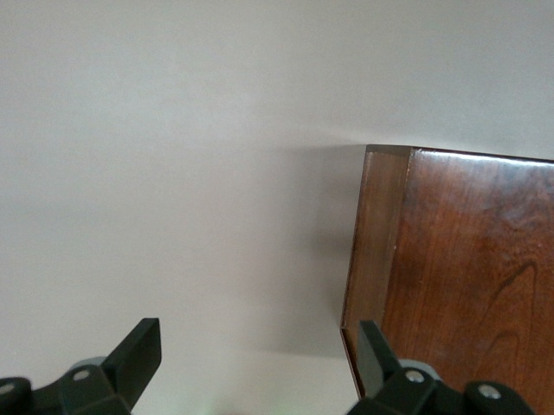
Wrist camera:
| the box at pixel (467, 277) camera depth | 15.1 in. |
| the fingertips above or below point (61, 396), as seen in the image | Above. |
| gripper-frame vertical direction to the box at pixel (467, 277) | Down. |
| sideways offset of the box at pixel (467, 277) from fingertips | 8.9 in to the right. |
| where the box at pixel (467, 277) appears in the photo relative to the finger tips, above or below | Above. |
